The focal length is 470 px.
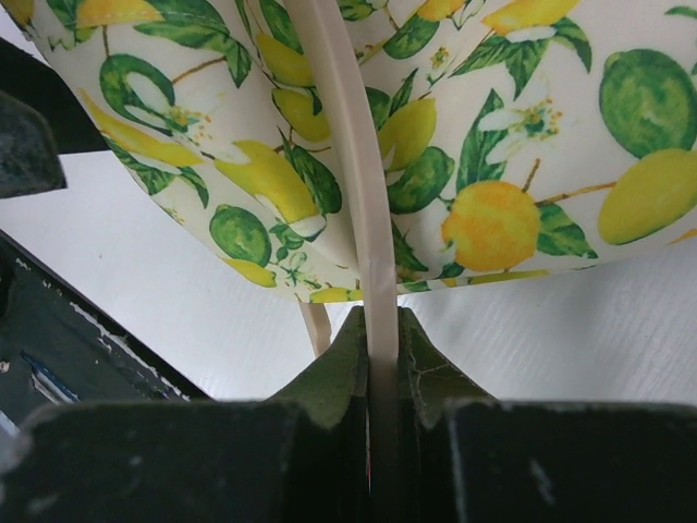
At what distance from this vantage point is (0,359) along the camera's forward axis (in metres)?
0.391

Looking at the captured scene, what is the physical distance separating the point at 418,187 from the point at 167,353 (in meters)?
0.255

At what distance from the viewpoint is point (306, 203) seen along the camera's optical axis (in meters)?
0.124

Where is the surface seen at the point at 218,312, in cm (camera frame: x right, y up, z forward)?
(-7.9, -3.1, 29.5)

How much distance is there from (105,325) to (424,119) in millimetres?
301

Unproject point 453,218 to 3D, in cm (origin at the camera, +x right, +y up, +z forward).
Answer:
(2.5, 1.0, 10.9)

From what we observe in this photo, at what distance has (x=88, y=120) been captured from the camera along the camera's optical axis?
0.459 ft

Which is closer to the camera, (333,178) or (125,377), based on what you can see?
(333,178)

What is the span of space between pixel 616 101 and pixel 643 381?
0.474 ft

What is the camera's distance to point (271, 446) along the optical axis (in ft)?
0.109

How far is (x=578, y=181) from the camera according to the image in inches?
3.93

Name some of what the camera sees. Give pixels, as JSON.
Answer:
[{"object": "hanger", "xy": [350, 163]}]

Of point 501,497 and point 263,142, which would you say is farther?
point 263,142

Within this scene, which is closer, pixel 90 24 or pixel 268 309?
pixel 90 24

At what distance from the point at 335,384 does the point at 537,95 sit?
7.5 cm

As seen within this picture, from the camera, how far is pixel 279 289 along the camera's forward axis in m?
0.155

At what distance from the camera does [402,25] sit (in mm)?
141

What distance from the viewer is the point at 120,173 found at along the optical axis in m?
0.331
